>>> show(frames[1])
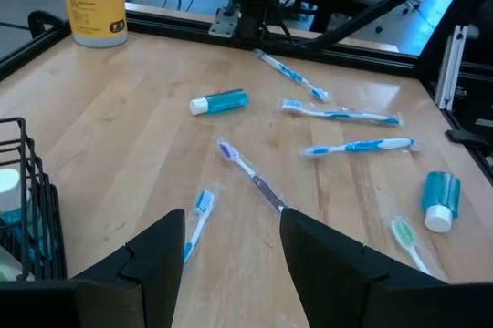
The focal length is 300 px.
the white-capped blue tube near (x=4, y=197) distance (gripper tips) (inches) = 6
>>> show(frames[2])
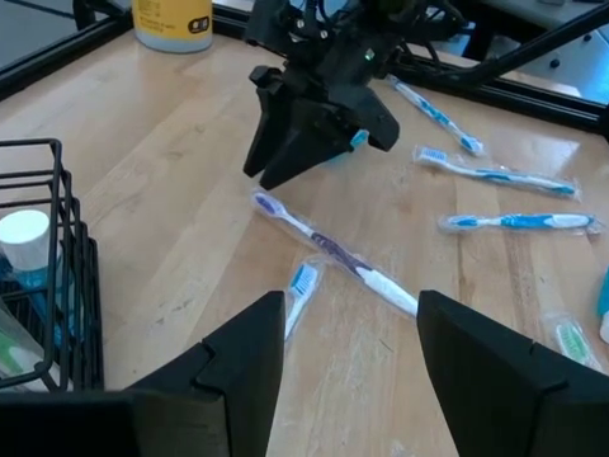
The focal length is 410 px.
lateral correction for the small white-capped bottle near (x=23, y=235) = left
